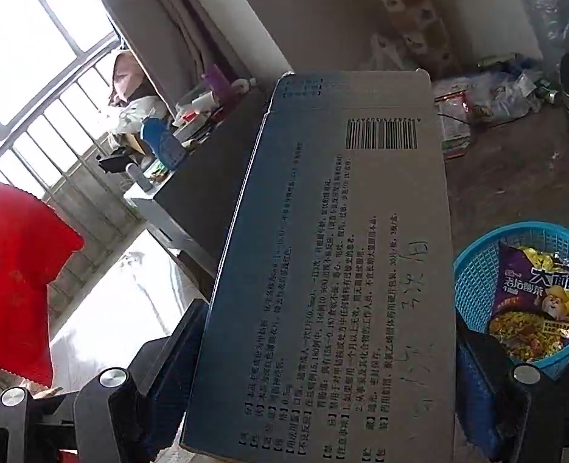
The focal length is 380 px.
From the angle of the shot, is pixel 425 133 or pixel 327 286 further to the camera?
pixel 425 133

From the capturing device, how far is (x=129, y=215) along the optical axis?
246.9 centimetres

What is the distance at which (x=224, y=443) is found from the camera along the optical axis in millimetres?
83

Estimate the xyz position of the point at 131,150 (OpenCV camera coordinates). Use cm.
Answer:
(-81.5, -41.1, 182.9)

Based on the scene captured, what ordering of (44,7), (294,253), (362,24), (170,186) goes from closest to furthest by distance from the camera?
(294,253)
(170,186)
(362,24)
(44,7)

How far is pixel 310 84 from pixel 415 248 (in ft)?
0.30

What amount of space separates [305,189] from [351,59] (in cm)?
142.4

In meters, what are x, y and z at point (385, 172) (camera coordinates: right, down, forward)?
(0.034, -0.020, 0.121)

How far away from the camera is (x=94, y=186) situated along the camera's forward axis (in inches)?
90.21

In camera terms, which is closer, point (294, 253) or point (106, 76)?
point (294, 253)

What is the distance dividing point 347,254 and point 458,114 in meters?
1.17

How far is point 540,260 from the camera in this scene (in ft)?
1.66

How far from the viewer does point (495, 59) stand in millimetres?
1194

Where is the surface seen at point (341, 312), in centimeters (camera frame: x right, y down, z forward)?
(1.5, 2.1, 9.7)

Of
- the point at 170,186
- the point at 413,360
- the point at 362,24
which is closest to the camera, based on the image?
the point at 413,360

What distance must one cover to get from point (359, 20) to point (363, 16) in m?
0.03

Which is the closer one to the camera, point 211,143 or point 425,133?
point 425,133

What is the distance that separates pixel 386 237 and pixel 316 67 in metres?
1.34

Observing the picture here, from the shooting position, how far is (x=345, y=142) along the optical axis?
13.1 cm

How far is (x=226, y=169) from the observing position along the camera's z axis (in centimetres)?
126.2

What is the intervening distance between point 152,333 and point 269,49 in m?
1.14

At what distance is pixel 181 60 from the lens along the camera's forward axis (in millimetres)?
1416

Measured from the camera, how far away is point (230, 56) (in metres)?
1.43
